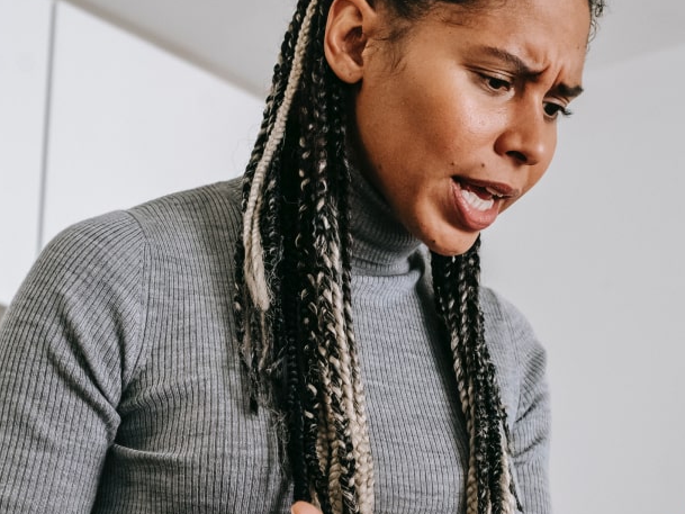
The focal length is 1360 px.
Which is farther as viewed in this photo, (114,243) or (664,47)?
(664,47)

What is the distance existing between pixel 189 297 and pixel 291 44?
25 cm

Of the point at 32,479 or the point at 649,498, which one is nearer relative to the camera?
the point at 32,479

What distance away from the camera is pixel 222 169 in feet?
9.72

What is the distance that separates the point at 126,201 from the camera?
108 inches

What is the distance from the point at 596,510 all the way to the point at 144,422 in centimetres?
208

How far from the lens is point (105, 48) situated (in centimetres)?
272

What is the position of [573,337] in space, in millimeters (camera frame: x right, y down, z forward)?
(508, 178, 3004)

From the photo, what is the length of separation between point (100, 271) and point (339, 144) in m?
0.22

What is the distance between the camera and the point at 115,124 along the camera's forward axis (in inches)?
107

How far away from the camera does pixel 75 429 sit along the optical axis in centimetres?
88

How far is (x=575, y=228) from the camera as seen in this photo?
10.1ft

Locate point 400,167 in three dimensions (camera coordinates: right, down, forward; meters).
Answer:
(0.04, -0.07, 0.99)

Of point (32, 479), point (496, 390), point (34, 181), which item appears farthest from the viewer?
point (34, 181)

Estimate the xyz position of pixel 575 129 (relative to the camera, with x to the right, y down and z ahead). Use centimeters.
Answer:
(54, -30, 317)

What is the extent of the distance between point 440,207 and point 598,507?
6.57ft

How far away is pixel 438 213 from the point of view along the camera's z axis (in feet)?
3.21

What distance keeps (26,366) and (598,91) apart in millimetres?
2439

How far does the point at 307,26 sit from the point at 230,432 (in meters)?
0.34

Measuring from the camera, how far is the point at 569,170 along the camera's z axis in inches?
123

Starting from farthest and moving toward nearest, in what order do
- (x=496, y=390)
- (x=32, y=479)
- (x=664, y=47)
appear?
1. (x=664, y=47)
2. (x=496, y=390)
3. (x=32, y=479)

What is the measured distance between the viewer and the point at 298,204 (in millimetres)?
1035

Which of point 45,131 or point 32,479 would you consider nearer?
point 32,479
